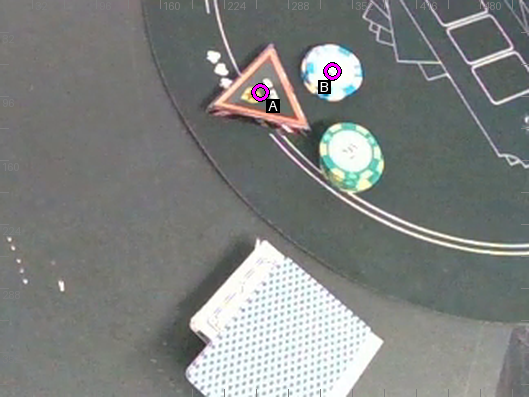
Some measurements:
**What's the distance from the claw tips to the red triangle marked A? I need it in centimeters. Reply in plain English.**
Close to 34 cm.

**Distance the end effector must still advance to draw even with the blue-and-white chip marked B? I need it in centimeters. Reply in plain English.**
35 cm from the fingertips.

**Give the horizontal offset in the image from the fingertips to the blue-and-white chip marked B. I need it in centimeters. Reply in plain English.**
Best guess: 8 cm right.

